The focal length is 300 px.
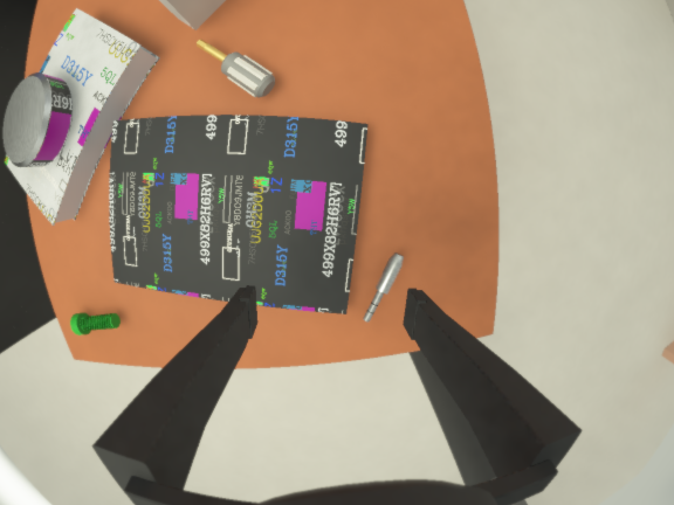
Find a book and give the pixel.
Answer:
(238, 207)

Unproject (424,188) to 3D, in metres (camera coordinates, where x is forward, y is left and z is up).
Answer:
(0.228, -0.070, 0.050)

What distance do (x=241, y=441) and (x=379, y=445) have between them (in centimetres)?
61.0

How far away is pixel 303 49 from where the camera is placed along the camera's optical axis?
0.20 m

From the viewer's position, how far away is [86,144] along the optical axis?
7.00 inches

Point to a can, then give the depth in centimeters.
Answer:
(38, 120), 13.3 centimeters

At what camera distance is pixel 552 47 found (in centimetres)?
73.7

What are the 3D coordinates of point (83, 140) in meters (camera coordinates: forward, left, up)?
(0.173, 0.211, 0.092)

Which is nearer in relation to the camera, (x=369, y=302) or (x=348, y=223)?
(x=348, y=223)

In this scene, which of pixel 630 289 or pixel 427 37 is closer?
pixel 427 37

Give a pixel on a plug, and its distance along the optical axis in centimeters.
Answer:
(385, 283), 23.3 centimeters

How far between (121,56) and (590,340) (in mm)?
1790

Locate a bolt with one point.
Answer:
[91, 323]

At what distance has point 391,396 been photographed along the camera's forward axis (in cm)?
105.0

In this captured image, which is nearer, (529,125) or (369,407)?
(529,125)

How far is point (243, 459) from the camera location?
1.14m

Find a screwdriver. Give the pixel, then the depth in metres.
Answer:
[242,70], 0.180 metres

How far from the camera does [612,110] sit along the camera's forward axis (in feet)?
2.61

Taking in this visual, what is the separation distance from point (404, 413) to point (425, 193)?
1120mm

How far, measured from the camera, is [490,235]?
23.9cm

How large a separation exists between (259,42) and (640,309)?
2050 mm

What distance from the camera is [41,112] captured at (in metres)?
0.13
